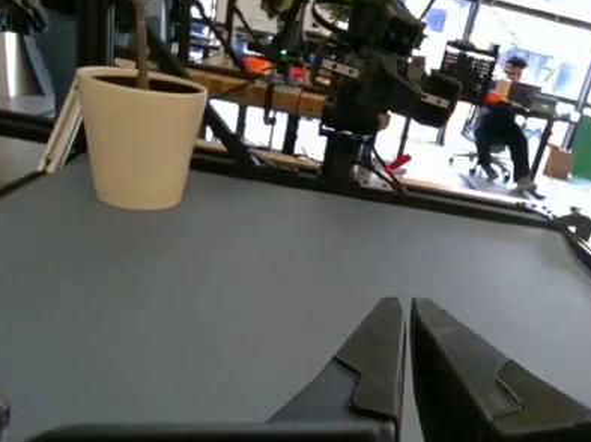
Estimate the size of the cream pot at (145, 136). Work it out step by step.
True size ≈ 13.4 cm
Opposite edges: (132, 209), (141, 89)
Size in the image = √((141 − 132)² + (209 − 89)²) = 120 px
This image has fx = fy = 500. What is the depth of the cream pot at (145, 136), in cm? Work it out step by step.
Depth = focal length × true size / size in the image = 500 × 13.4 / 120 = 55.8 cm
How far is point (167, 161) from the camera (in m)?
0.551
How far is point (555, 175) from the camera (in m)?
4.731
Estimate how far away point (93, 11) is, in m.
0.713
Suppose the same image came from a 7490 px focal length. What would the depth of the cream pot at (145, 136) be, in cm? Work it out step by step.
Depth = focal length × true size / size in the image = 7490 × 13.4 / 120 = 836.4 cm
